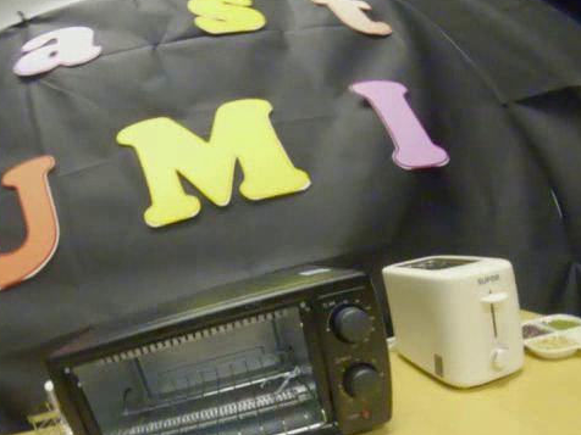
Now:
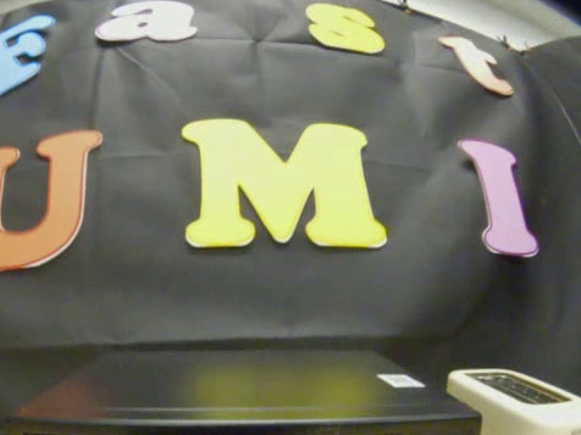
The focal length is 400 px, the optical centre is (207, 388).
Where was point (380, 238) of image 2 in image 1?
[304, 181]
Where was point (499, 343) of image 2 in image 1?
[441, 242]
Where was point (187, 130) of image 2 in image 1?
[120, 136]
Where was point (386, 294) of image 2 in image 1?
[322, 223]
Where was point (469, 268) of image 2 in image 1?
[390, 186]
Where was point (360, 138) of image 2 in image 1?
[265, 105]
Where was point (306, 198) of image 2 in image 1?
[234, 165]
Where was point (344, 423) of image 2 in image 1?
[264, 299]
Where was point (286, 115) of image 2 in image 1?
[198, 102]
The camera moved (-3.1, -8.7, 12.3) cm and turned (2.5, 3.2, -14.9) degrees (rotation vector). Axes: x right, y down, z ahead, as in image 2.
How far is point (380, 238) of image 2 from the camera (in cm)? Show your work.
In image 1: (304, 181)
Lens distortion: too large to triangulate
Depth ≈ 59.9 cm
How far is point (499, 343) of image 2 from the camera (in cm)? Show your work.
In image 1: (441, 242)
Lens distortion: too large to triangulate
Depth ≈ 63.4 cm
